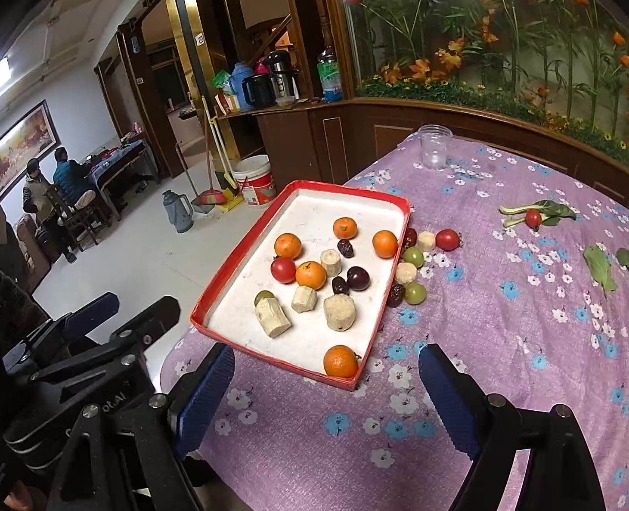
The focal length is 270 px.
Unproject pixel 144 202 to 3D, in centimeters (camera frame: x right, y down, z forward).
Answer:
(-217.4, -70.3, 283.5)

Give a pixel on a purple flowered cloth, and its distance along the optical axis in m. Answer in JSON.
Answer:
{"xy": [512, 365], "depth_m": 0.202}

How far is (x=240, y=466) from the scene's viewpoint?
0.591 feet

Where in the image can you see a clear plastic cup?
[435, 146]

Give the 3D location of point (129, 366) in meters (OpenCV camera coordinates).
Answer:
(-0.073, 0.042, 0.078)

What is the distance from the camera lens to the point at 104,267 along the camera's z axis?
6.502 ft

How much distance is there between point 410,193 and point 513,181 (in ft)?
0.88

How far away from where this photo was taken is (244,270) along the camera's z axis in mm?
361

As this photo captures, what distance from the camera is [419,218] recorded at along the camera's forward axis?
396 mm

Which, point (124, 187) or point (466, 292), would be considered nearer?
point (466, 292)

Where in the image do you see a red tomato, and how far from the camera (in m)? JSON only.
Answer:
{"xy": [283, 270], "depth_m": 0.321}

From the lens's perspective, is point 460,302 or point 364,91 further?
point 364,91

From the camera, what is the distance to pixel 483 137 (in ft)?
3.35

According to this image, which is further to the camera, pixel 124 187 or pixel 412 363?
pixel 124 187

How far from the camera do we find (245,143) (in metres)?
2.03

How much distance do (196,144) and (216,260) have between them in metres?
3.29

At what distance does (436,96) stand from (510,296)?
1236 millimetres

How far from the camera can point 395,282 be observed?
30.4 cm

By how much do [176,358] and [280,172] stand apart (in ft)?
5.49

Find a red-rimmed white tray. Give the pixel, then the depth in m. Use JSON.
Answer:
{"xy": [232, 275], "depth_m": 0.346}

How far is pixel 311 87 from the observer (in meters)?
1.37
